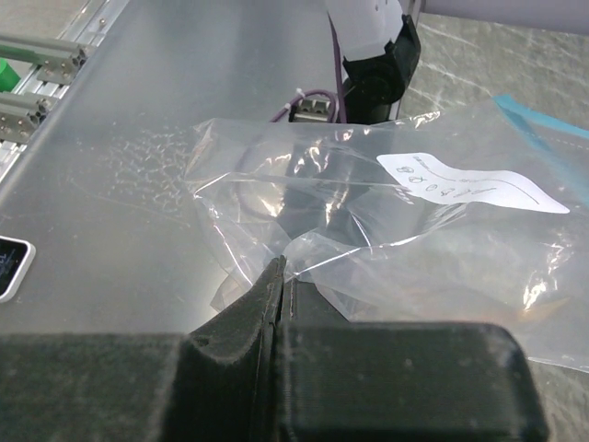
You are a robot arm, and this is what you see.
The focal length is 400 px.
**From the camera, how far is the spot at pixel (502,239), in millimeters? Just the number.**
189

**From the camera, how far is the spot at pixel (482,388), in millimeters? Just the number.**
30

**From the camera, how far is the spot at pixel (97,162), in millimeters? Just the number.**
557

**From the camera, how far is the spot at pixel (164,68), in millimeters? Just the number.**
635

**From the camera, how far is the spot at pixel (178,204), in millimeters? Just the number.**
518

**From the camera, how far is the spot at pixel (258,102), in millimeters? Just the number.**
589

